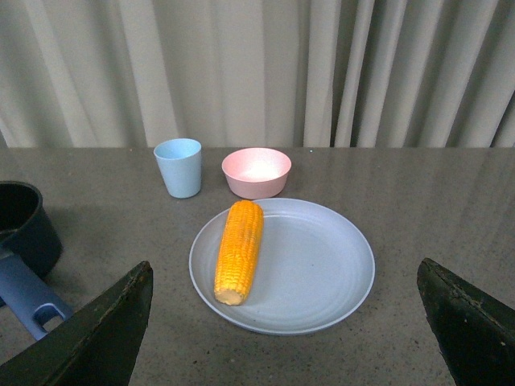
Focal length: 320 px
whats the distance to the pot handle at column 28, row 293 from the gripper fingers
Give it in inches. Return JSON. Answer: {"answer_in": 10.9}
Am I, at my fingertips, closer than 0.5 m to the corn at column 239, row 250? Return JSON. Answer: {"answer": true}
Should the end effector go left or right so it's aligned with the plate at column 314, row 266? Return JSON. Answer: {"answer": "right"}
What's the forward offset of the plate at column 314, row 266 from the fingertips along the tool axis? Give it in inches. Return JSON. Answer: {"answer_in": 9.2}
